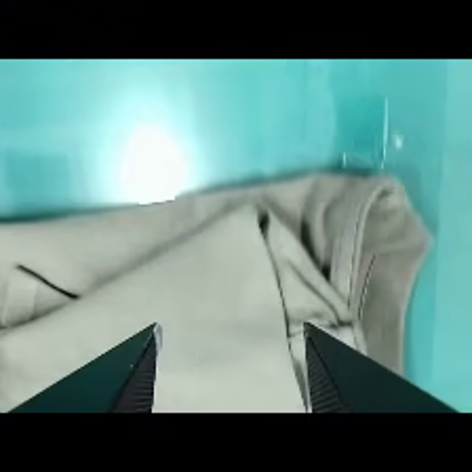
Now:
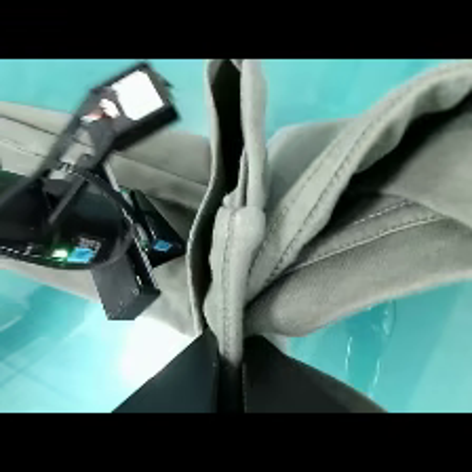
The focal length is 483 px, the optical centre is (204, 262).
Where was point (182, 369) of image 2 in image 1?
on the gripper
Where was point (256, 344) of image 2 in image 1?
on the gripper
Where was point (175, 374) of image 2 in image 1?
on the gripper
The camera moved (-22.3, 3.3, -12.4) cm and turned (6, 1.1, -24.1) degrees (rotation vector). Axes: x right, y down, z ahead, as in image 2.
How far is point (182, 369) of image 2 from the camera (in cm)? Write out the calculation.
Same point in image 1: it moves with the camera, so can't triangulate
Depth: about 12.5 cm
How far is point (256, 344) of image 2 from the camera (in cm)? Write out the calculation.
Same point in image 1: it moves with the camera, so can't triangulate
Depth: about 14.5 cm
